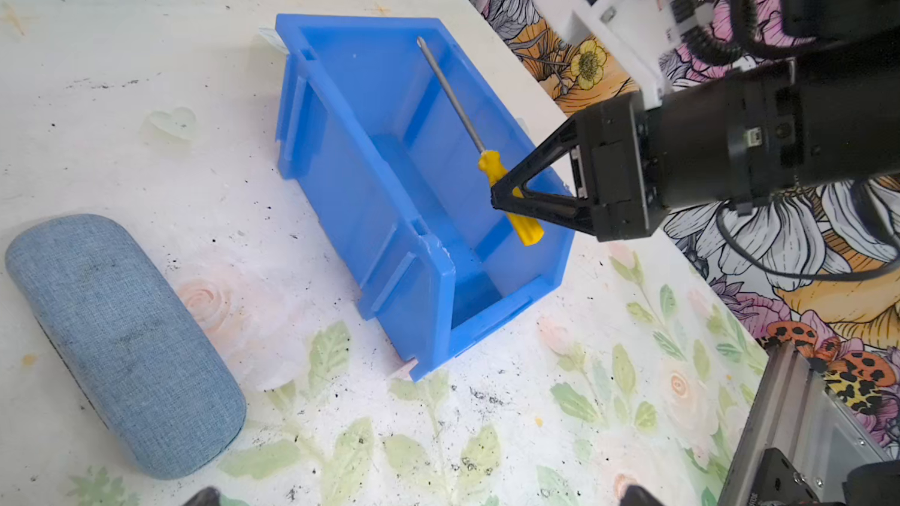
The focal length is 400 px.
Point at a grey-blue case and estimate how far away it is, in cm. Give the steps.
Location: (124, 343)
Edges: (47, 221), (210, 460)
Size in pixels = sqrt((210 - 47)^2 + (460 - 221)^2) = 289 px
True size: about 15.8 cm
Depth = focal length * true size / size in pixels = 400 * 15.8 / 289 = 21.9 cm
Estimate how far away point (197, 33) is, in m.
0.383
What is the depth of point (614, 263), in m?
0.491
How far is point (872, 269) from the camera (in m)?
0.485
